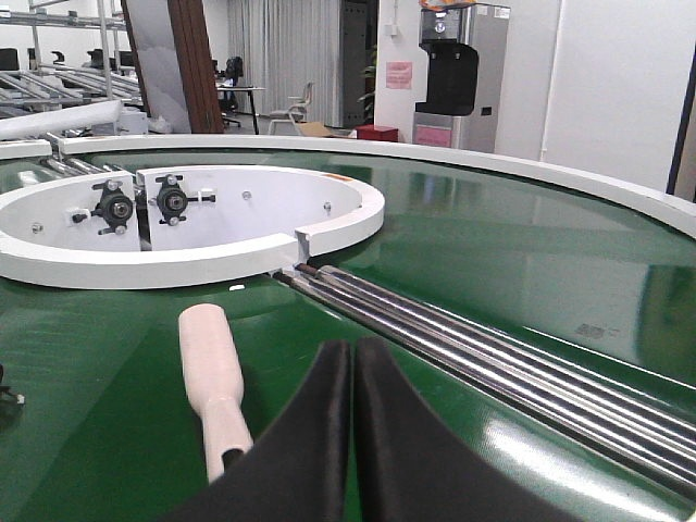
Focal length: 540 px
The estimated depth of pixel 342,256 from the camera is 30.2 inches.
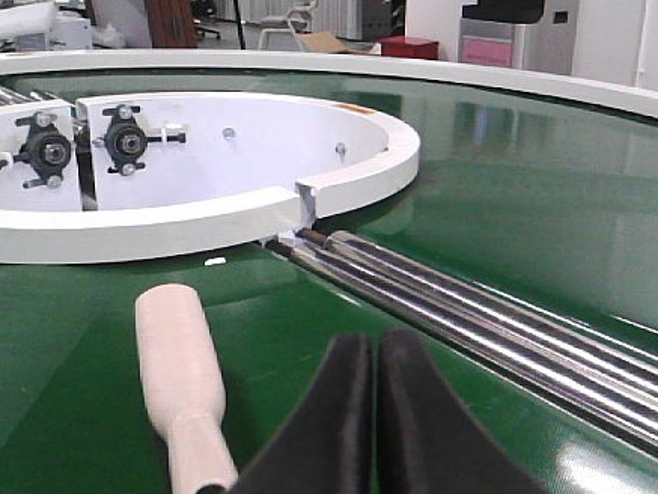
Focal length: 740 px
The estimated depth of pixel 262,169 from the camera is 45.5 inches.
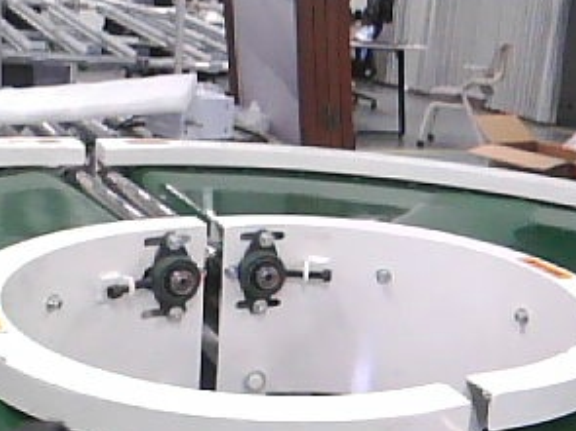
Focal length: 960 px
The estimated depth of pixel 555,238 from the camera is 55.2 inches.
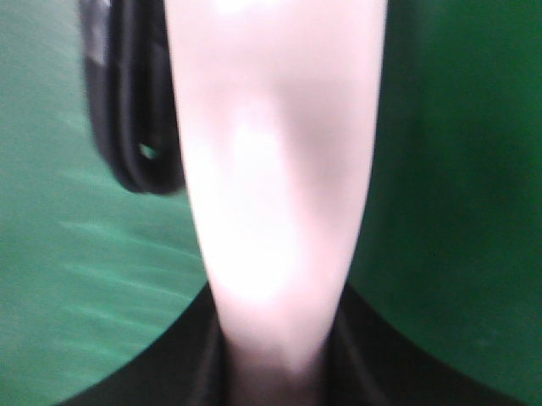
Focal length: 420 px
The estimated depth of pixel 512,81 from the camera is 5.7 inches.
